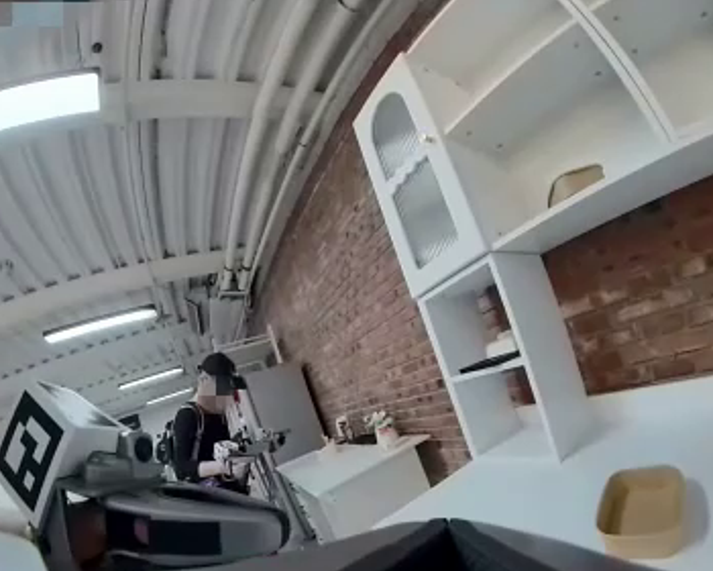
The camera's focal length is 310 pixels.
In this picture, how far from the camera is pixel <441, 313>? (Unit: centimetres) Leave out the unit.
88.4

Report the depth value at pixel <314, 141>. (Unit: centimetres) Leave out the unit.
204.1

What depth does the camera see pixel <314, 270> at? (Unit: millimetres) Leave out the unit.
2368

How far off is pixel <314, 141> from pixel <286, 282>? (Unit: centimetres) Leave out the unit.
134.3

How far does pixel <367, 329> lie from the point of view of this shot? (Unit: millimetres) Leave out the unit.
1810

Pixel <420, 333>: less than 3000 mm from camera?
Yes

